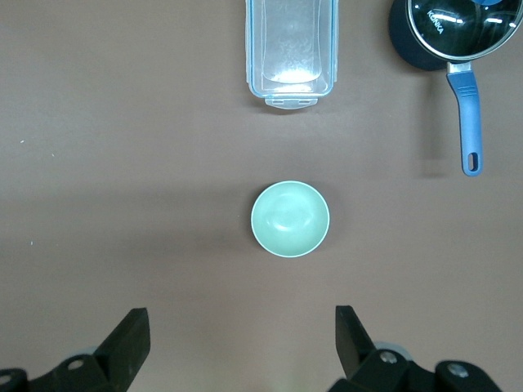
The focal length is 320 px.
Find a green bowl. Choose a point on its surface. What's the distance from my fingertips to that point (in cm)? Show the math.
Where the fingertips would meet: at (242, 312), depth: about 16.4 cm
Green bowl: at (289, 216), depth: about 57.8 cm
Forward = object depth - fingertip depth = 57.8 - 16.4 = 41.4 cm
Right of the fingertips: about 5.8 cm
Down from the fingertips: about -2.4 cm
Total distance = sqrt(forward^2 + right^2 + down^2) = sqrt(41.4^2 + 5.8^2 + (-2.4)^2) = 41.9 cm
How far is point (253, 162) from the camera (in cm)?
57.8
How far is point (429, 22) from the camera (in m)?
0.48
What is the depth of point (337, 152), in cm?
57.4
